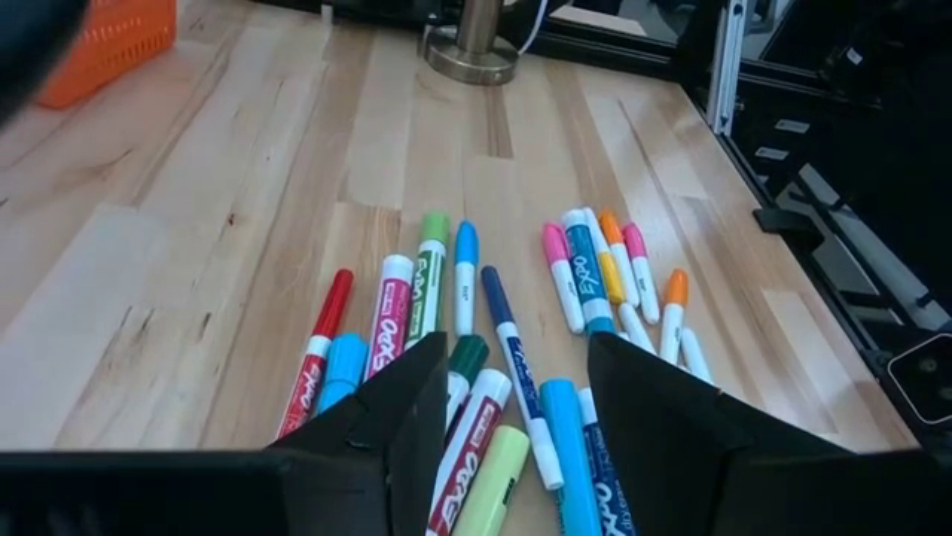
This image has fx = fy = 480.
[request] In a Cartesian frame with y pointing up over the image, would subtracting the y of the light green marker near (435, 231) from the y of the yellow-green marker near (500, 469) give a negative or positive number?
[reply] Negative.
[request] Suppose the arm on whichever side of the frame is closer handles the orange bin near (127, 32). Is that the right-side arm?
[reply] No.
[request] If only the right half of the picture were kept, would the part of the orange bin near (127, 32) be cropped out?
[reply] Yes.
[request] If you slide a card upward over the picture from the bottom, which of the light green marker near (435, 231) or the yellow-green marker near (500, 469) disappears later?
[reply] The light green marker.
